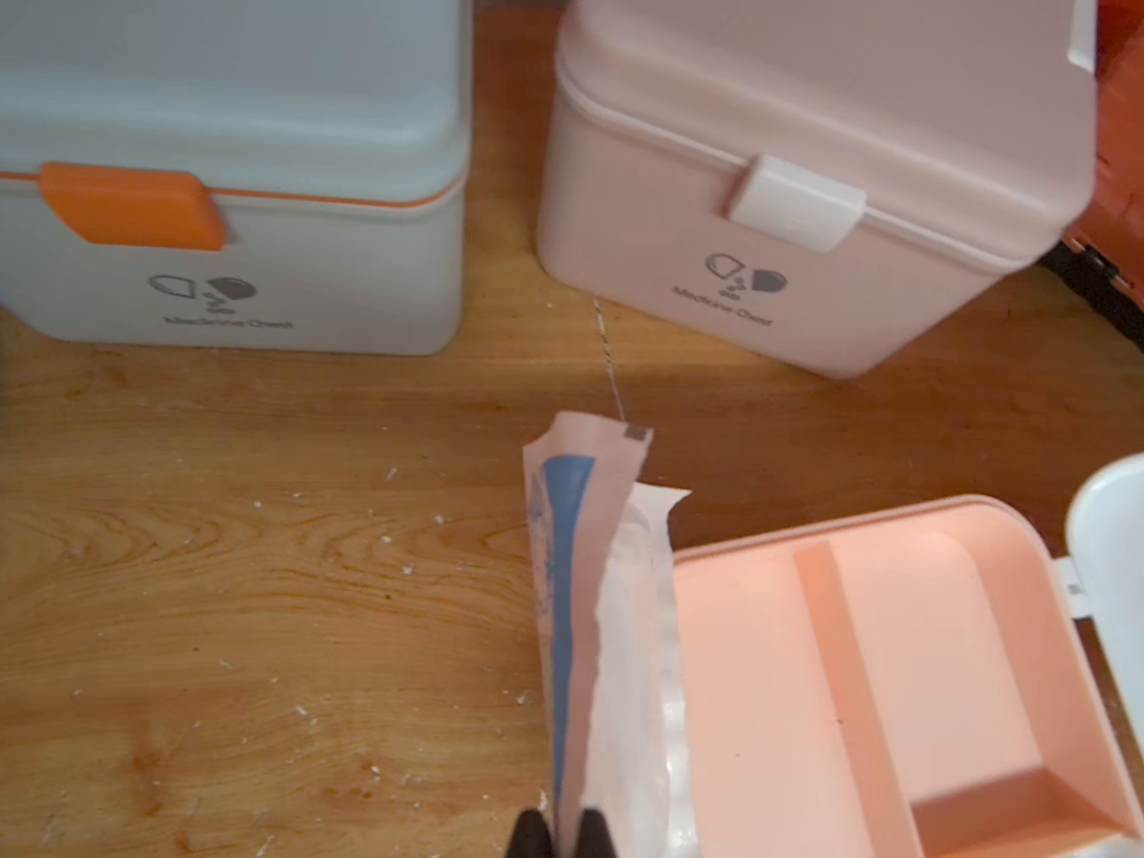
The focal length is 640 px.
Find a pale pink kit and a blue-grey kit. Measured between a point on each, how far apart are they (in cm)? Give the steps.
Pale pink kit: pixel (820, 72), depth ≈ 23.2 cm
Blue-grey kit: pixel (136, 72), depth ≈ 18.6 cm
Gap in the image plane ≈ 21.8 cm
Depth gap = 23.2 - 18.6 = 4.6 cm
Total distance = sqrt(gap in the image plane^2 + depth gap^2) = sqrt(21.8^2 + 4.6^2) = 22.3 cm
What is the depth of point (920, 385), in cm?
39.2
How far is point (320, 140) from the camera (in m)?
0.196
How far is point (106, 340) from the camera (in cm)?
31.2
